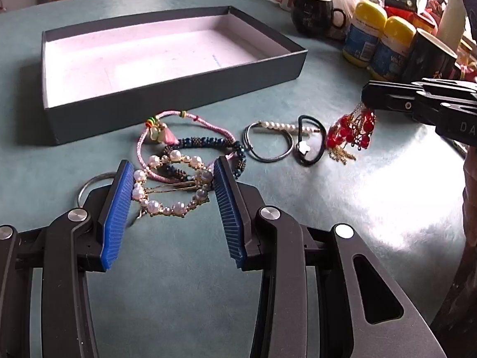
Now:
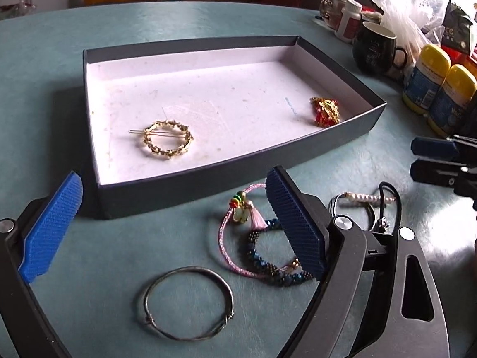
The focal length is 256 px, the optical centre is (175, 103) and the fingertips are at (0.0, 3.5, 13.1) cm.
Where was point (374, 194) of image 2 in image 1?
[292, 124]
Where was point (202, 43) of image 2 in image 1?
[142, 17]
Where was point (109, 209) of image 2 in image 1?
[56, 132]
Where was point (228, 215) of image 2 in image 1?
[144, 133]
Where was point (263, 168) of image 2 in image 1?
[180, 101]
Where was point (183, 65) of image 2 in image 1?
[125, 36]
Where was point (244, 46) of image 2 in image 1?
[180, 17]
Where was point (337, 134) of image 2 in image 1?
[249, 74]
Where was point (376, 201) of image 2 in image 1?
[294, 130]
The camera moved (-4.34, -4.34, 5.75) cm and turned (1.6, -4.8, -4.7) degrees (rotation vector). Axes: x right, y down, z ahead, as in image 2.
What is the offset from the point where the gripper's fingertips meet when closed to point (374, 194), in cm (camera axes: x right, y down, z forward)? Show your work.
In image 1: (292, 124)
Lens distortion: too large to triangulate
Depth: about 16.9 cm
Right of the camera: about 18.2 cm
Down from the camera: about 8.3 cm
From the fingertips = (right, down, depth) - fingertips = (18.2, 8.3, 16.9) - (0.0, 3.5, 13.1) = (18.2, 4.8, 3.8) cm
Between the fingers? no
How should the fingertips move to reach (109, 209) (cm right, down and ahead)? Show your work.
In image 1: (56, 132)
Lens distortion: too large to triangulate
Depth: about 14.3 cm
Right of the camera: about -4.1 cm
Down from the camera: about 6.5 cm
From the fingertips = (right, down, depth) - fingertips = (-4.1, 6.5, 14.3) - (0.0, 3.5, 13.1) = (-4.1, 3.0, 1.2) cm
Between the fingers? no
